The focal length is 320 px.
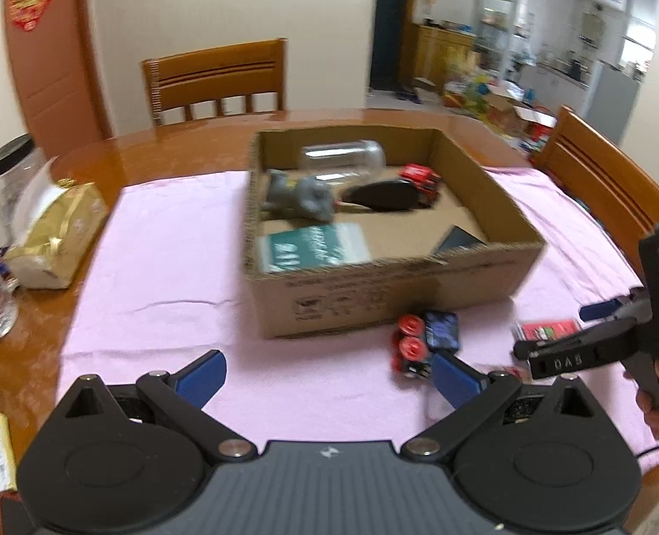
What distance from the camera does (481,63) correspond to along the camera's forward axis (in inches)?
124.49

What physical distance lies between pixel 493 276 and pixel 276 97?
0.758 m

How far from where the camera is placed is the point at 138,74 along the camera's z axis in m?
1.504

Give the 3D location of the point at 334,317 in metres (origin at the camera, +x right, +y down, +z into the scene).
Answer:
(0.004, 0.037, 0.240)

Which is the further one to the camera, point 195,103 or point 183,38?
point 183,38

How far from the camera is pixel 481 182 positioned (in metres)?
0.325

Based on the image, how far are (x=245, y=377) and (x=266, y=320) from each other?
0.048 m

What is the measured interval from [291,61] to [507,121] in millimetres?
2159

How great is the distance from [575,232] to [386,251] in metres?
0.323

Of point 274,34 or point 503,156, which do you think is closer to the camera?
point 503,156

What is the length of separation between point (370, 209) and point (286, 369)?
0.198 metres

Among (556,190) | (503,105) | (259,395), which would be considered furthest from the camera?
(503,105)

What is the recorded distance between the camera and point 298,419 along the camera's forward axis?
208mm

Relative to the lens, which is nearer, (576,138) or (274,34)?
(576,138)

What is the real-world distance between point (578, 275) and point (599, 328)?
8.00 inches

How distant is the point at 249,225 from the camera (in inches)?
9.04

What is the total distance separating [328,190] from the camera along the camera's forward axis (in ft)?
0.981

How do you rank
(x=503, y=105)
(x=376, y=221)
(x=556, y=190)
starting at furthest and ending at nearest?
1. (x=503, y=105)
2. (x=556, y=190)
3. (x=376, y=221)

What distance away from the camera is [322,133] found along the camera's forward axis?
0.379m

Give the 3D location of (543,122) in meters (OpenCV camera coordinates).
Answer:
(2.217, -1.533, 2.521)

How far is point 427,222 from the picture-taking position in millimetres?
334

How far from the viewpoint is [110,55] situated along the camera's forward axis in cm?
132.6

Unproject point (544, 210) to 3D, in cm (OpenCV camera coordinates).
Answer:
(32.5, -8.9, 39.9)
